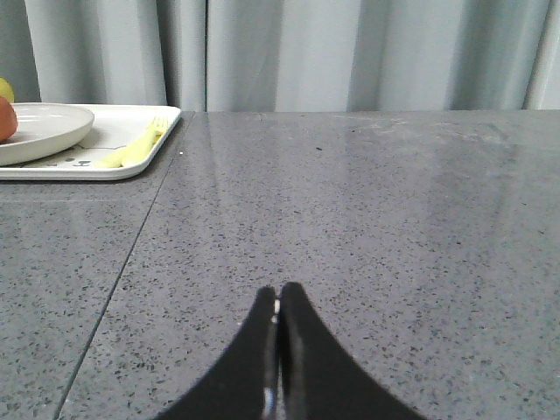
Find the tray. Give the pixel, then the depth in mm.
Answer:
[115, 166], 431 mm

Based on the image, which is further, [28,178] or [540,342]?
[28,178]

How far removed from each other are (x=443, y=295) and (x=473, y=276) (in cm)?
3.4

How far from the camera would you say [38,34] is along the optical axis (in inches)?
24.70

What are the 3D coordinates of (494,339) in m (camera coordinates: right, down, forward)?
(0.117, 0.075, 0.234)

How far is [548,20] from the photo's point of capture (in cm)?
67.8

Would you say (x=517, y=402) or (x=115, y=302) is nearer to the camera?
(x=517, y=402)

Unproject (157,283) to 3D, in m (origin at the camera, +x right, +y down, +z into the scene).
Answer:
(-0.075, 0.053, 0.272)

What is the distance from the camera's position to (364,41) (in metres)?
0.67

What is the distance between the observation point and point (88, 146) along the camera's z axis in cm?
50.6

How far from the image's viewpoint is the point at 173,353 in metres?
0.22

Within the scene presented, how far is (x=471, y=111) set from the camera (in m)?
0.72

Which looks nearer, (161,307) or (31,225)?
(161,307)

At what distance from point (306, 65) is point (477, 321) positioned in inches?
20.63

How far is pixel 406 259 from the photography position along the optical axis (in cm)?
30.4

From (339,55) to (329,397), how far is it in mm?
669

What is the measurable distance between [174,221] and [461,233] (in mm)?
228

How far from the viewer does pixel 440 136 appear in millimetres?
585
